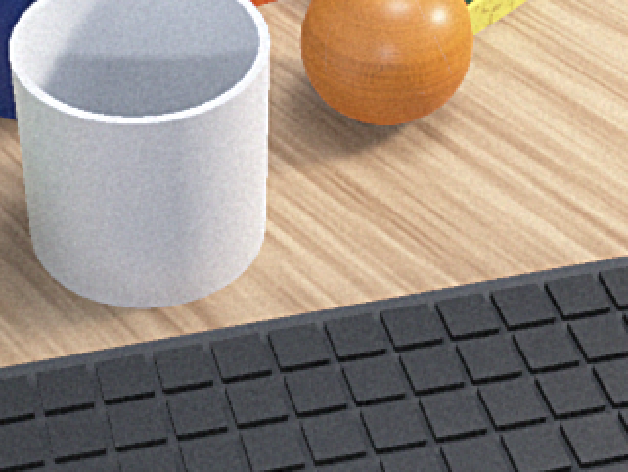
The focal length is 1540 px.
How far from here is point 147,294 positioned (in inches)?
20.66

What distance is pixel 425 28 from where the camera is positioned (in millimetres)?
566

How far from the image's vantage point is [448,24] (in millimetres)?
571

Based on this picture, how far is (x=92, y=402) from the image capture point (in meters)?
0.476
